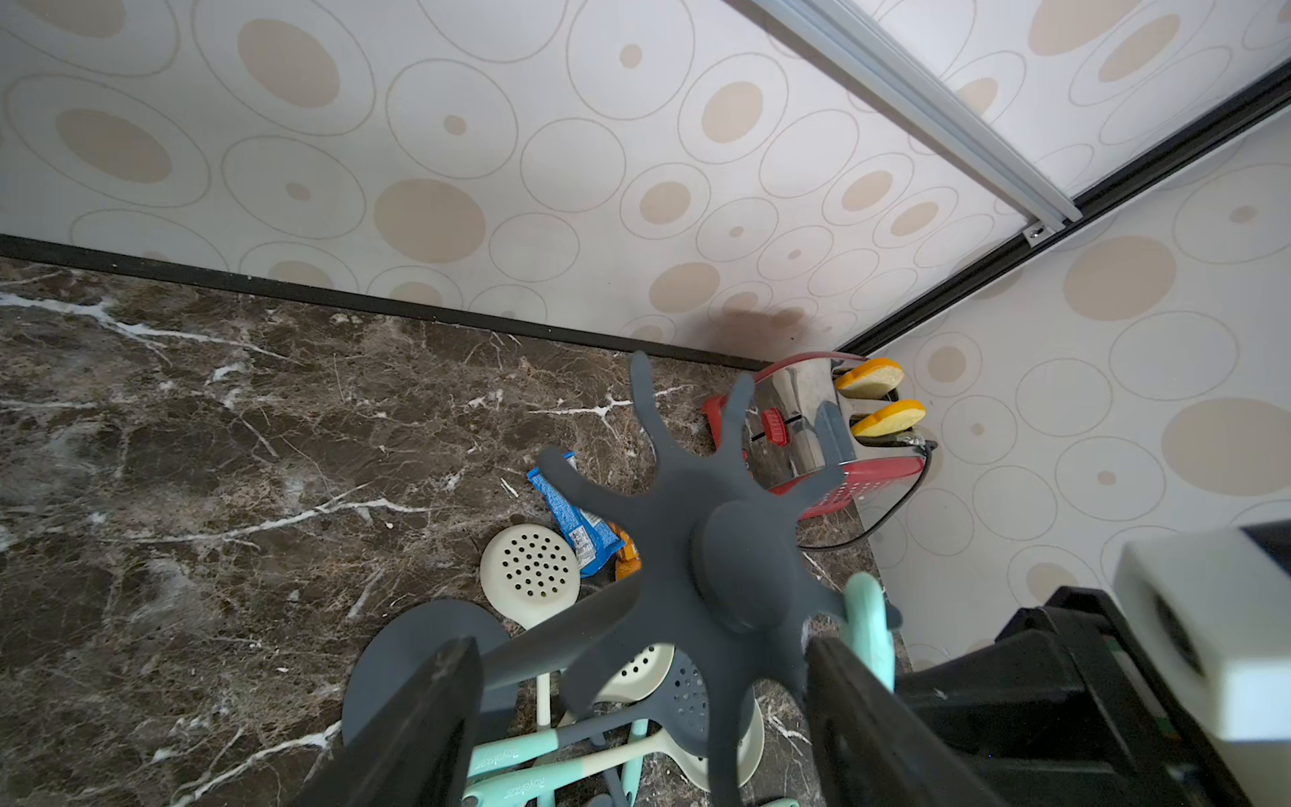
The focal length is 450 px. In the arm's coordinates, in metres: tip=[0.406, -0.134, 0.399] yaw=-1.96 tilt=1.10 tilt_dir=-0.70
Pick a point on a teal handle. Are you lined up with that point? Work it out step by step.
Teal handle: at (508, 752)
Spot straight below the gripper: (640, 657)
Gap right in the image: about 0.086 m (as if seen from straight overhead; perspective puts the point's pixel left of the landing spot)
Gap up in the image: about -0.044 m
Image right, in the arm's axes = (cos(yaw), sin(yaw)) = (cos(-1.96), sin(-1.96)) = (-0.379, -0.925)
Image up, in the arm's axes = (-sin(yaw), cos(yaw)) = (0.925, -0.379)
Move = gap right * image right + gap up * image up = 0.086 * (-0.379, -0.925) + (-0.044) * (0.925, -0.379) = (-0.073, -0.063) m
New position = tip + move = (0.406, -0.134) + (-0.073, -0.063) = (0.333, -0.197) m
Distance to move = sqrt((-0.073)^2 + (-0.063)^2) = 0.096 m
Lined up (within 0.02 m)? 0.096 >= 0.02, so no
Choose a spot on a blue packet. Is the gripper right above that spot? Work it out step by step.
Blue packet: at (594, 542)
Spot straight below the gripper: (640, 657)
Gap right in the image: about 0.158 m (as if seen from straight overhead; perspective puts the point's pixel left of the landing spot)
Gap up in the image: about 0.129 m
Image right, in the arm's axes = (cos(yaw), sin(yaw)) = (cos(-1.96), sin(-1.96)) = (-0.379, -0.925)
Image up, in the arm's axes = (-sin(yaw), cos(yaw)) = (0.925, -0.379)
Move = gap right * image right + gap up * image up = 0.158 * (-0.379, -0.925) + 0.129 * (0.925, -0.379) = (0.059, -0.195) m
New position = tip + move = (0.406, -0.134) + (0.059, -0.195) = (0.465, -0.329) m
Distance to move = sqrt(0.059^2 + (-0.195)^2) = 0.204 m
Lined up (within 0.02 m)? 0.204 >= 0.02, so no
